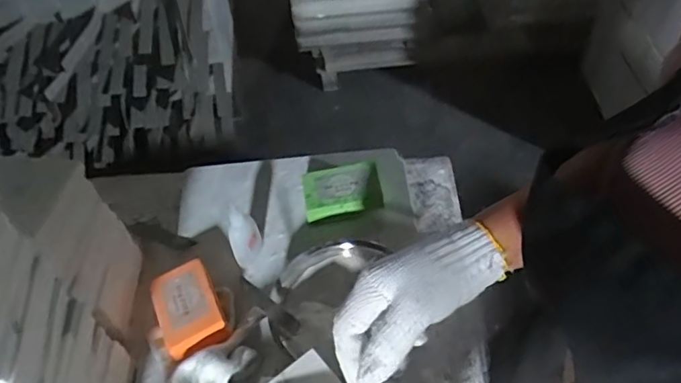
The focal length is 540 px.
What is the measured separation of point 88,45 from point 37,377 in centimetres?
145.5

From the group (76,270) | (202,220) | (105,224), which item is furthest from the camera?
(202,220)

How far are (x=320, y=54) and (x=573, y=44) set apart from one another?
2.729ft

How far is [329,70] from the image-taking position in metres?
1.939

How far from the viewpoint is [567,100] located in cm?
179.0

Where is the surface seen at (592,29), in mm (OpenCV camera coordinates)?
(788, -504, 1683)

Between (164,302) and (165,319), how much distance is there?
0.021m

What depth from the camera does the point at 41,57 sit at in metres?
1.626

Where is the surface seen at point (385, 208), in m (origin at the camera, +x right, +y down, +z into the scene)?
(0.053, 0.020, 0.636)

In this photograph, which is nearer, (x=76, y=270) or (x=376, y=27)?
(x=76, y=270)

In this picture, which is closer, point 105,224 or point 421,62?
point 105,224

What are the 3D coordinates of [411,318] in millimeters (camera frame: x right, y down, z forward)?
(49, 87, 372)

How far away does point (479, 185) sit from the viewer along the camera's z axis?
1732mm

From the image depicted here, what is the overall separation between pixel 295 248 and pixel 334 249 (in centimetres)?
6.4

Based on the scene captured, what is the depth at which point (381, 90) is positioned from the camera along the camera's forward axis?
195.2 centimetres

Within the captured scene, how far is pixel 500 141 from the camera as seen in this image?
175.8 centimetres

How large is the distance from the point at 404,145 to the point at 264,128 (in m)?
0.517

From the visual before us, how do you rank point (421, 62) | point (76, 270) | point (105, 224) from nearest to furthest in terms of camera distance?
point (76, 270) → point (105, 224) → point (421, 62)

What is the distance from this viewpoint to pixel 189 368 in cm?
49.3

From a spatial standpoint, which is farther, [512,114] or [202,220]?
[512,114]

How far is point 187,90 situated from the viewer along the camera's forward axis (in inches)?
63.52

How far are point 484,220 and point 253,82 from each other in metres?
1.636

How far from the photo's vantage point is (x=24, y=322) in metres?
0.365
